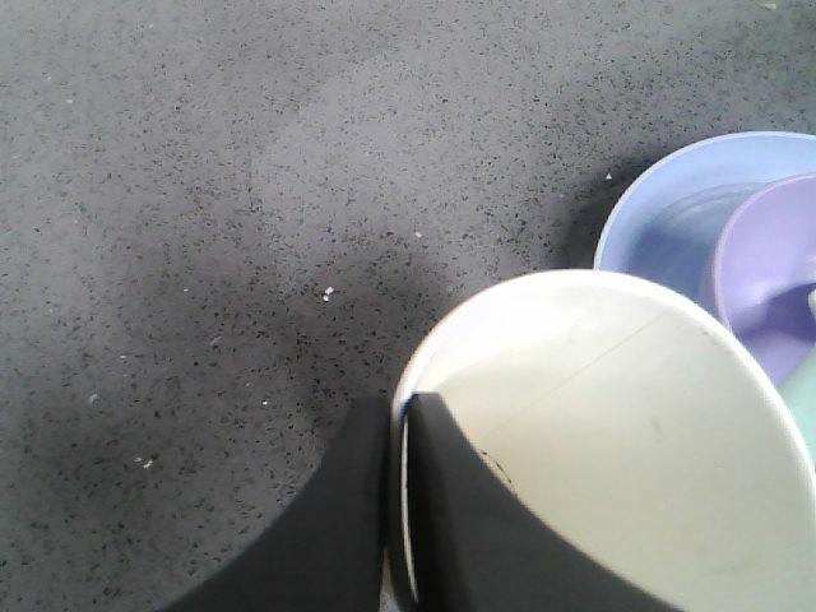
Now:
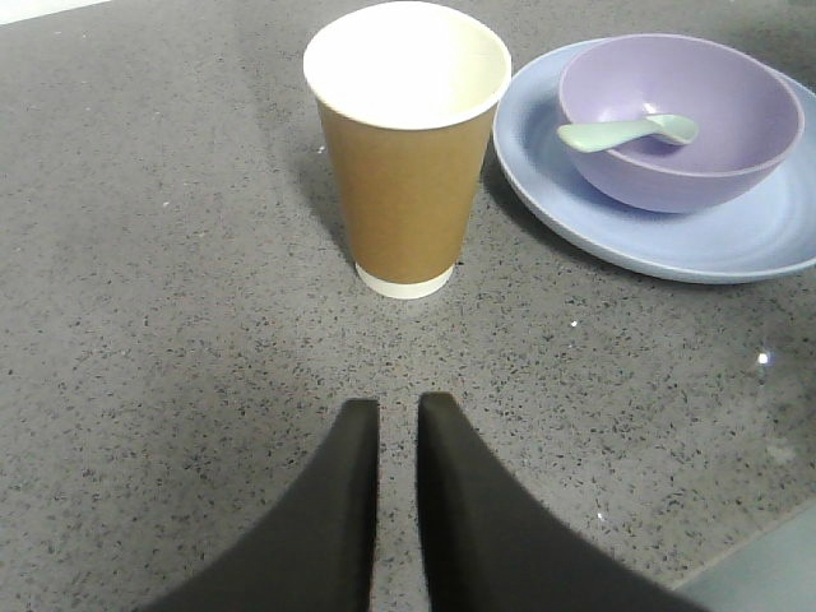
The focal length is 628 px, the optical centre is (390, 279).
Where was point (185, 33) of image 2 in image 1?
[125, 58]
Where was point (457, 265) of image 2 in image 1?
hidden
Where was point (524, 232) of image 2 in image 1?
hidden
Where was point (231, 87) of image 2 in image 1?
[193, 167]
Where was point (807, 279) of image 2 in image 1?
out of view
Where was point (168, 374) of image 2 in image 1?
out of view
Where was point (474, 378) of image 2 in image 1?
out of view
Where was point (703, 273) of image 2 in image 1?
out of view
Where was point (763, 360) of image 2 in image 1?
out of view
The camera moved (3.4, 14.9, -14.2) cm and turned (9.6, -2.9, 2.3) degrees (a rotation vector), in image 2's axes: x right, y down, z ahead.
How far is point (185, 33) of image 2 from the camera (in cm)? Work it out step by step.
Match in image 1: (125, 58)
Lens distortion: small
Without the rotation = (125, 58) rotated by (-9.6, 2.9, -2.3) degrees = (166, 183)
Shift in y = 183 - 33 = 150 px
Pixels from centre = 183 - 279 = -96 px
Depth = (focal length · move down - pixels from centre · move ahead) / shift = (628 · 14.9 - (-96) · (-14.2)) / 150 = (9357.2 - 1363.2) / 150 = 7994 / 150 = 53.3 cm
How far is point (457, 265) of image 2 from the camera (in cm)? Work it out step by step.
Match in image 1: hidden, so can't triangulate
Depth ≈ 36.8 cm
